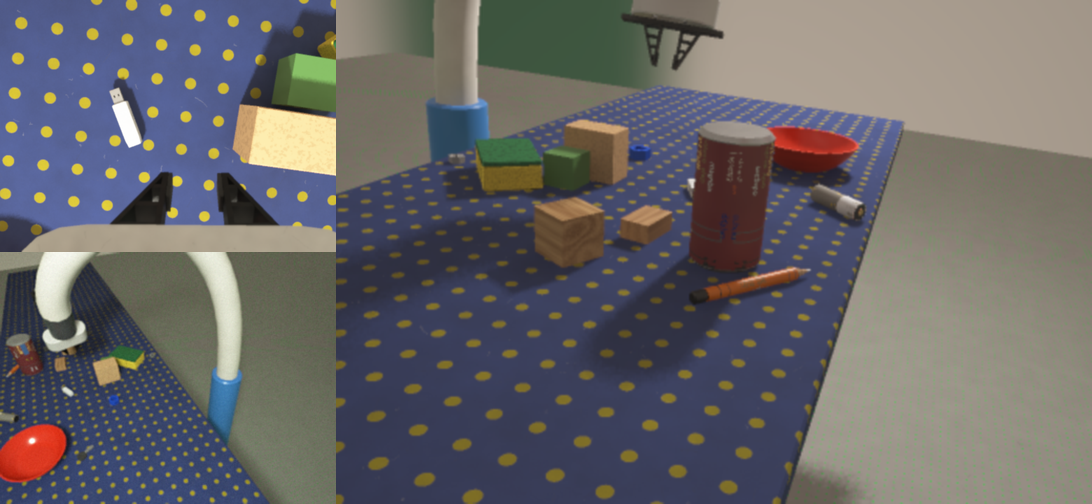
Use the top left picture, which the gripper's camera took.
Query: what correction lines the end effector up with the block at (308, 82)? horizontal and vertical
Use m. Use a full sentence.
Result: Lining up the fingers on the block at (308, 82) means moving them 0.084 metres right and 0.006 metres up.
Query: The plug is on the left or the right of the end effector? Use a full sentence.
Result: With the gripper as reference, the plug sits to the left.
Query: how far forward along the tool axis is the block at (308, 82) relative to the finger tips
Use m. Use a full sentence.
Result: Ignoring sideways offset, the block at (308, 82) is ahead of the fingertips along the gripper's pointing direction by 0.114 metres.
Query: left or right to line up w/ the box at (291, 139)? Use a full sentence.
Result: Relative to the gripper, the box at (291, 139) is on the right.
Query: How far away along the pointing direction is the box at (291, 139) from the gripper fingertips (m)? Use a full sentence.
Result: Counting only the direction the gripper points, the box at (291, 139) is ahead of the jaw tips by 0.078 metres.
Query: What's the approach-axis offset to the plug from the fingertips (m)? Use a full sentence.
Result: Only counting the approach direction, the plug is forward of the fingertip plane by 0.121 metres.
